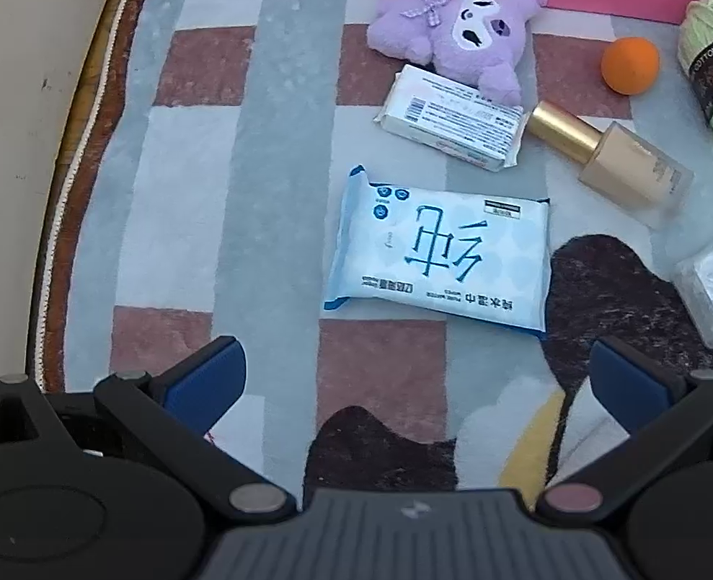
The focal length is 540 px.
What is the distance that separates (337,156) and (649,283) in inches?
8.39

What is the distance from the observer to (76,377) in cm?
30.7

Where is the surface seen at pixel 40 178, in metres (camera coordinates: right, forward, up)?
(-0.220, 0.321, 0.068)

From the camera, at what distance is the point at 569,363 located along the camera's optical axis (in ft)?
0.97

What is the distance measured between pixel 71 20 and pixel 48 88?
61 mm

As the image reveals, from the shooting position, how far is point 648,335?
29.7cm

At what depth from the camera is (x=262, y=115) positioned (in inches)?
13.29

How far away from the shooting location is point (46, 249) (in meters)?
0.33

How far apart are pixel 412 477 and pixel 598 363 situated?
0.19m

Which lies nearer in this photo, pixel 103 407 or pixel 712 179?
pixel 103 407

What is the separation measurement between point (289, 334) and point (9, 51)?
0.25 m

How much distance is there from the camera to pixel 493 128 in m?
0.30

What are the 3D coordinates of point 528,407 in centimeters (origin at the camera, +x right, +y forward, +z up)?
(9.6, 29.4, -6.9)

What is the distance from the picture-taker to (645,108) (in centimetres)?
32.7

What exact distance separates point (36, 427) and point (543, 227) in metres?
0.28

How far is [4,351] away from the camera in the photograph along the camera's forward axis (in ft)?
0.94

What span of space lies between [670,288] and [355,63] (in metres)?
0.26

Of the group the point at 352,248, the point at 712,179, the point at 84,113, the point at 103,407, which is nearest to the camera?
the point at 103,407

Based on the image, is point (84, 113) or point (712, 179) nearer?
point (712, 179)

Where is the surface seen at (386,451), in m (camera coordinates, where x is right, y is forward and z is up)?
(0.015, 0.293, -0.091)

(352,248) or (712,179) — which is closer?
(352,248)

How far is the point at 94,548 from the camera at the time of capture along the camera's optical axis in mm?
54

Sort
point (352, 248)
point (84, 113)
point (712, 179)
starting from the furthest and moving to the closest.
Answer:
point (84, 113) > point (712, 179) > point (352, 248)
